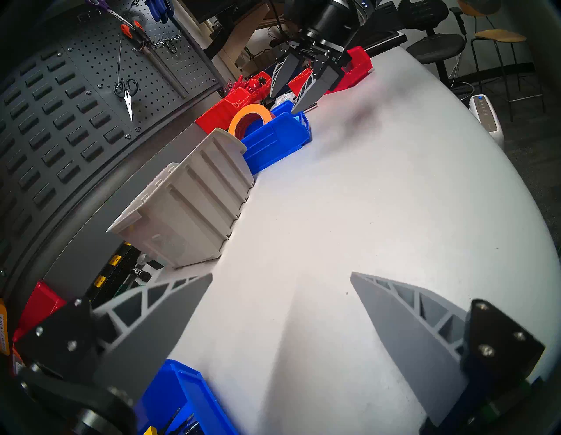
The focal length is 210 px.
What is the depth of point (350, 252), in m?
0.184
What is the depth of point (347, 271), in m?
0.173
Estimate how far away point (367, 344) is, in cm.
12.7
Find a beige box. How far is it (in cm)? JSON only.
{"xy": [188, 209], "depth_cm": 27.8}
